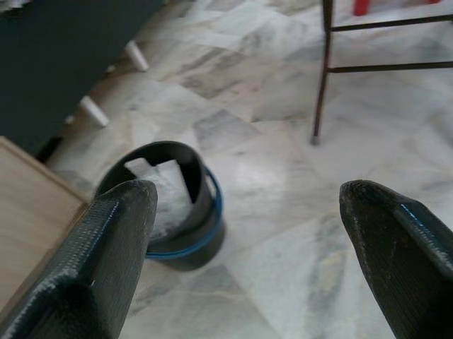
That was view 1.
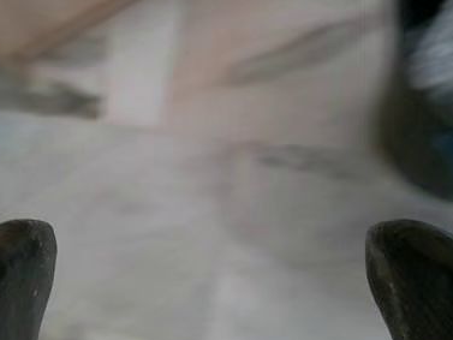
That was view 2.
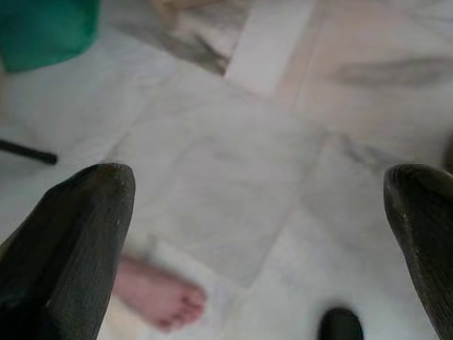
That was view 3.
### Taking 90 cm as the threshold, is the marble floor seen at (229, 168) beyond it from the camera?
no

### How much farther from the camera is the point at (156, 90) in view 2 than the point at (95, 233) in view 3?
73.9 cm

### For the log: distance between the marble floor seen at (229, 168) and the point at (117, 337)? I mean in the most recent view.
~35.0 cm

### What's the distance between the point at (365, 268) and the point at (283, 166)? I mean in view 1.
~87.7 cm

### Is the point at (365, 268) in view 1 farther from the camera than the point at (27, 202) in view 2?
no

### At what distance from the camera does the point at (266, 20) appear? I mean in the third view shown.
~77.9 cm

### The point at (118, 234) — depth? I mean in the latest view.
~9.2 cm

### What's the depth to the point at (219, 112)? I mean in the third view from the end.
~118.1 cm

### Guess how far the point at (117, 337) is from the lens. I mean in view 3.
~70.1 cm

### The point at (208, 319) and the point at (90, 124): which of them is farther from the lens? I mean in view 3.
the point at (90, 124)

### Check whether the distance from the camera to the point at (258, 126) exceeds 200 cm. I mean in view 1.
no

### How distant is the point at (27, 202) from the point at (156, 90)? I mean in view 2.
~27.9 cm

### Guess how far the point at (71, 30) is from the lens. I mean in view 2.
~81.1 cm

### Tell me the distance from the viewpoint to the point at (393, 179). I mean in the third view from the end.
~83.3 cm

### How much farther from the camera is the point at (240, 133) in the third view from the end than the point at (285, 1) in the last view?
30.1 cm

